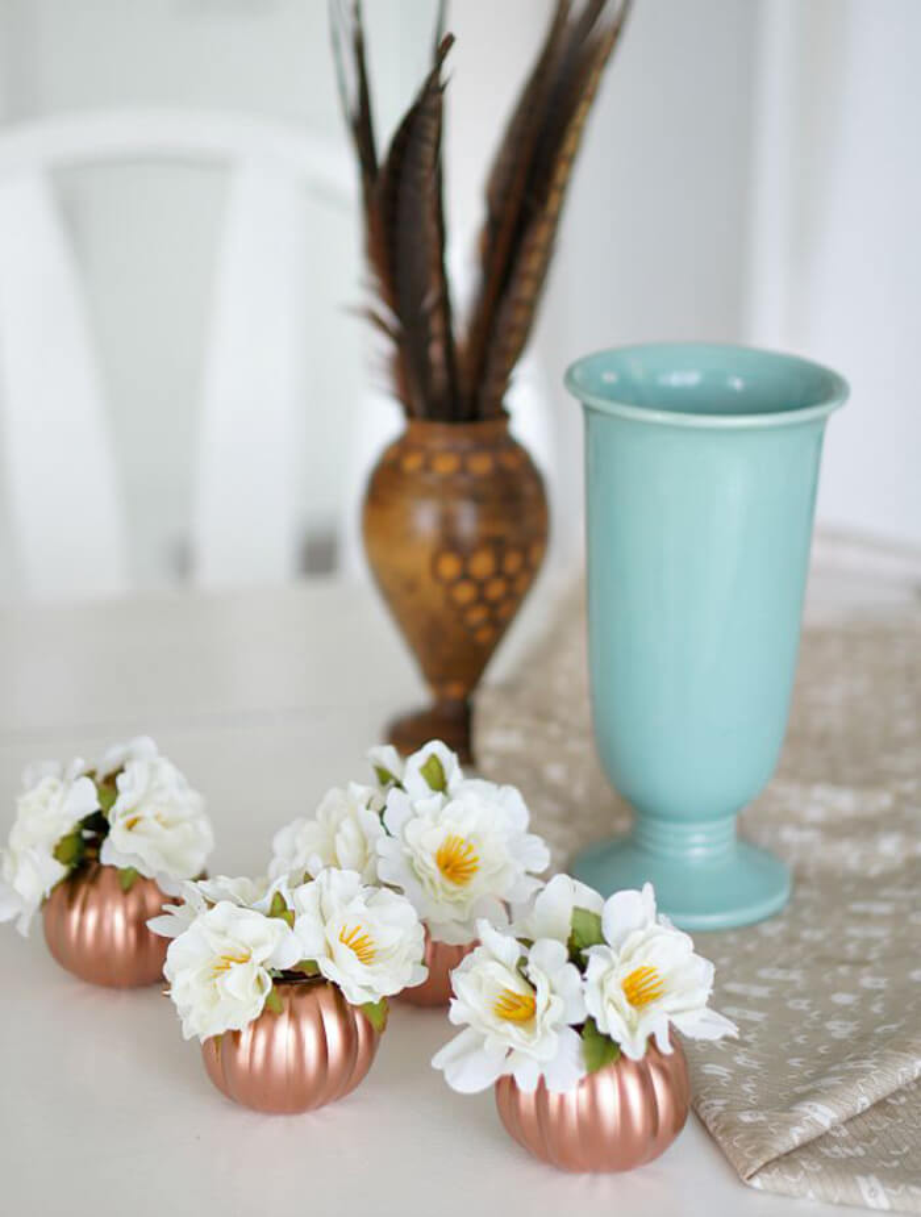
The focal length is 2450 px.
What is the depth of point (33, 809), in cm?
91.7
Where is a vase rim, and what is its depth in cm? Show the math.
Pixel: (707, 379)
Edge pixels: (565, 379), (846, 392)
Span in the image = sqrt((846 - 565)^2 + (392 - 379)^2) = 281 px
Real span ≈ 11.6 cm
Depth = focal length * real span / span in the image = 2450 * 11.6 / 281 = 101.1 cm
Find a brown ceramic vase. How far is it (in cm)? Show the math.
Pixel: (453, 558)
Edge pixels: (440, 737), (463, 424)
Span in the image = sqrt((463 - 440)^2 + (737 - 424)^2) = 314 px
Real span ≈ 14.3 cm
Depth = focal length * real span / span in the image = 2450 * 14.3 / 314 = 111.6 cm
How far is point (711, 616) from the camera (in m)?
0.959
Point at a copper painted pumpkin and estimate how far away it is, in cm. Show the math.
Pixel: (603, 1113)
Edge pixels: (511, 1133), (690, 1095)
Span in the image = sqrt((690 - 511)^2 + (1133 - 1095)^2) = 183 px
Real span ≈ 6.1 cm
Depth = focal length * real span / span in the image = 2450 * 6.1 / 183 = 81.7 cm
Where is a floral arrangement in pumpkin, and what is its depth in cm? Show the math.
Pixel: (574, 991)
Edge pixels: (434, 1057), (705, 959)
Span in the image = sqrt((705 - 434)^2 + (1057 - 959)^2) = 288 px
Real span ≈ 9.5 cm
Depth = focal length * real span / span in the image = 2450 * 9.5 / 288 = 80.8 cm
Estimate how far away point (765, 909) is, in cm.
99.7
